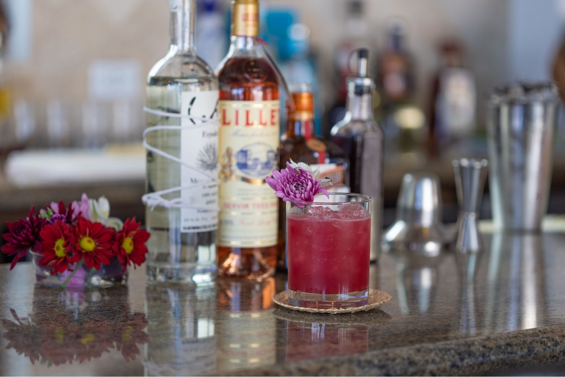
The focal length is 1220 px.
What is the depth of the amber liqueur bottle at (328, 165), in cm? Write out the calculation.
Endpoints: (290, 85), (286, 268)
Actual size ≈ 19.9 cm
Size in pixels = √((290 − 286)² + (268 − 85)²) = 183 px
Depth = focal length × actual size / size in pixels = 1220 × 19.9 / 183 = 132.7 cm
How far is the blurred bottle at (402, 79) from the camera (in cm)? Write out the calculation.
Endpoints: (390, 26), (415, 151)
Actual size ≈ 33.6 cm
Size in pixels = √((415 − 390)² + (151 − 26)²) = 127 px
Depth = focal length × actual size / size in pixels = 1220 × 33.6 / 127 = 322.8 cm
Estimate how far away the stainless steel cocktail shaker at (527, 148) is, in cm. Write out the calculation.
Endpoints: (522, 82), (522, 231)
Actual size ≈ 19.4 cm
Size in pixels = 231 − 82 = 149 px
Depth = focal length × actual size / size in pixels = 1220 × 19.4 / 149 = 158.8 cm
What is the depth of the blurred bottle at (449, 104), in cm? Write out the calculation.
Endpoints: (454, 40), (451, 143)
Actual size ≈ 28.7 cm
Size in pixels = √((454 − 451)² + (143 − 40)²) = 103 px
Depth = focal length × actual size / size in pixels = 1220 × 28.7 / 103 = 339.9 cm
